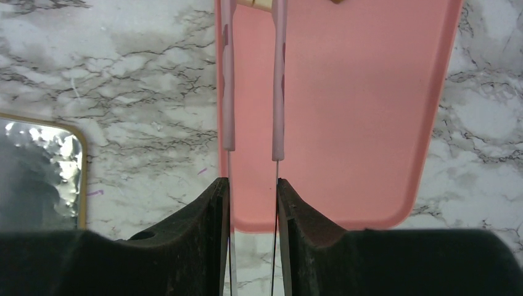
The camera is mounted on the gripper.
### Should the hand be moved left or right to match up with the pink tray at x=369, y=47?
Right for the pink tray at x=369, y=47.

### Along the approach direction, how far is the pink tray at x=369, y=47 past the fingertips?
15.7 centimetres from the fingertips.

